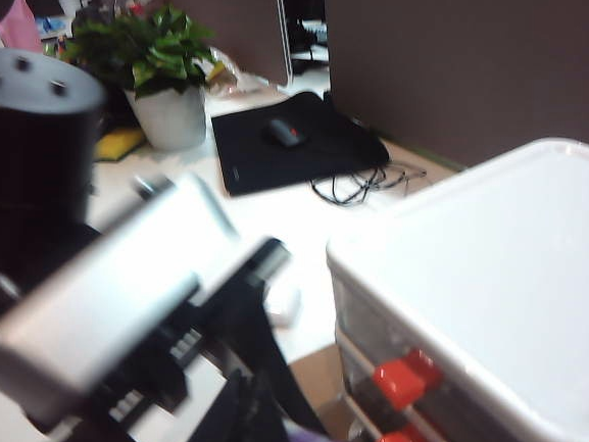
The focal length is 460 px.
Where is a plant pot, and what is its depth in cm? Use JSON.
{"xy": [170, 117], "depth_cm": 90.6}
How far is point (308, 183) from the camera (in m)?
0.777
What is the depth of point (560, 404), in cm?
13.8
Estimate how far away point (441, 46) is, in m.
0.669
